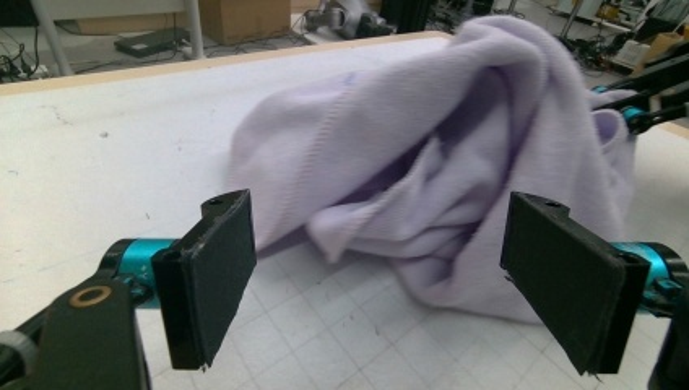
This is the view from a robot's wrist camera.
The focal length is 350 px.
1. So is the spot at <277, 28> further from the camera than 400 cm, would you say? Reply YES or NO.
NO
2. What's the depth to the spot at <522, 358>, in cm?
16.8 cm
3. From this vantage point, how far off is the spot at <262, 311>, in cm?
17.0 cm
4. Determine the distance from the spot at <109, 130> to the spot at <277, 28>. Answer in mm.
2375 mm
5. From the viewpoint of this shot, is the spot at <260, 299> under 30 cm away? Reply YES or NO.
YES
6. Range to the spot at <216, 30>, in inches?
84.6 in
